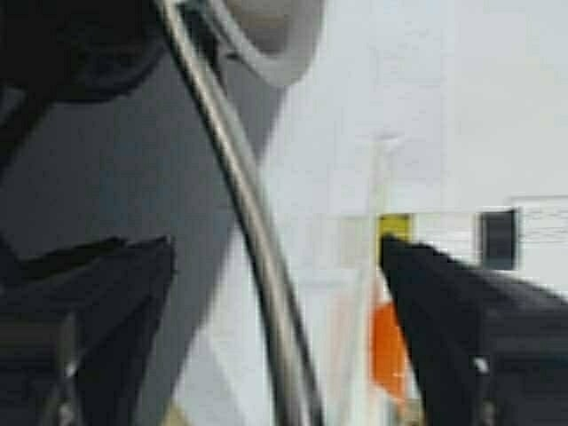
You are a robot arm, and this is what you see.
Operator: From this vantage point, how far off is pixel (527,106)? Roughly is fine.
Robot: 62 centimeters
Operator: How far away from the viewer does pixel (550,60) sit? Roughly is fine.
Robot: 58 centimeters
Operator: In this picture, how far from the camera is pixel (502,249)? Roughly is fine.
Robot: 81 centimeters
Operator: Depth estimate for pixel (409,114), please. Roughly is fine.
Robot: 61 centimeters
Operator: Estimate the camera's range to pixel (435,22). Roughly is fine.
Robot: 58 centimeters
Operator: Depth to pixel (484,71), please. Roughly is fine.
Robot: 59 centimeters
